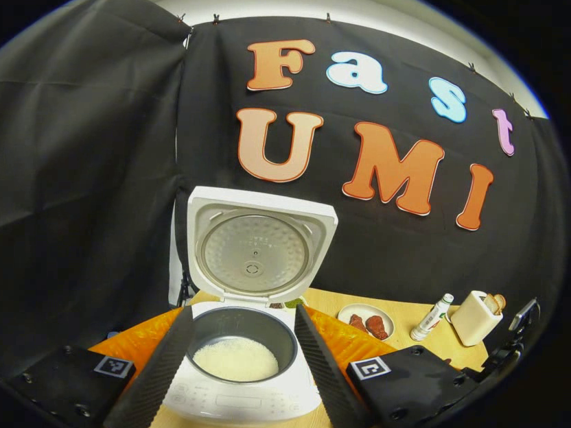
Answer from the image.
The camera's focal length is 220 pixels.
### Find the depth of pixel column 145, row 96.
59.7 cm

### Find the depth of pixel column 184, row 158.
93.8 cm

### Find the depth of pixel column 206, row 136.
89.1 cm

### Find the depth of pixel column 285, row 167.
81.6 cm

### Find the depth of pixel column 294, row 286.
41.7 cm

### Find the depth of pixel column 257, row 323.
41.2 cm

